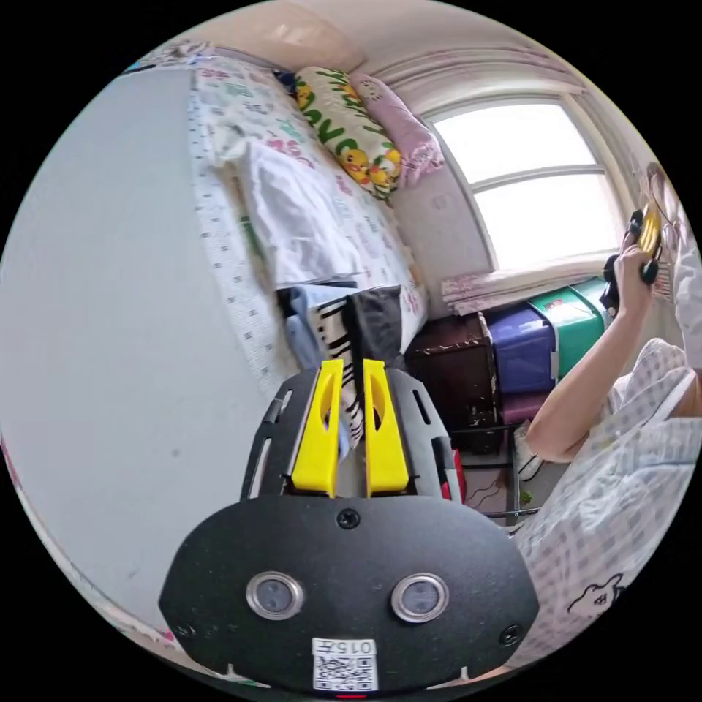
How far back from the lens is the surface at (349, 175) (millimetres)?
Approx. 931 millimetres
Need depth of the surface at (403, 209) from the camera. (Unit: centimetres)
Approx. 143.3 centimetres
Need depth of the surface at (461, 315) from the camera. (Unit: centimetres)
Approx. 143.0 centimetres
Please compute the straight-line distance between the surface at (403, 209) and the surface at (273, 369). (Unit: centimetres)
Approx. 175.2 centimetres
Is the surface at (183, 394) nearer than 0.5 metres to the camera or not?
Yep
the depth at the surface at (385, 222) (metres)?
Approx. 1.238 metres
